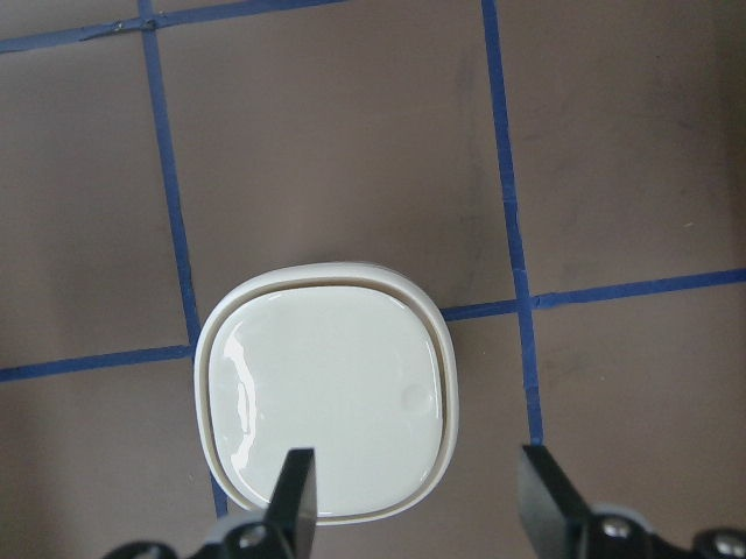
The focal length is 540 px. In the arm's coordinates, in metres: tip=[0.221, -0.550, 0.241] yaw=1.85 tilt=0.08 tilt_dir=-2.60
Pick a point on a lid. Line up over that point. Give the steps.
Lid: at (326, 395)
Spot straight below the gripper: (406, 396)
Gap right in the picture ≈ -0.039 m
Gap up in the picture ≈ 0.001 m
Picture right, in the arm's axes = (cos(yaw), sin(yaw)) = (cos(1.85), sin(1.85)) = (-0.276, 0.961)
Picture up, in the arm's axes = (-sin(yaw), cos(yaw)) = (-0.961, -0.276)
Move = gap right · picture right + gap up · picture up = -0.039 · (-0.276, 0.961) + 0.001 · (-0.961, -0.276) = (0.010, -0.038) m
Target = tip + move = (0.221, -0.550) + (0.010, -0.038) = (0.231, -0.588) m
Distance to move = √(0.010² + (-0.038)²) = 0.039 m
Already lined up (within 0.02 m)? 0.039 ≥ 0.02, so no
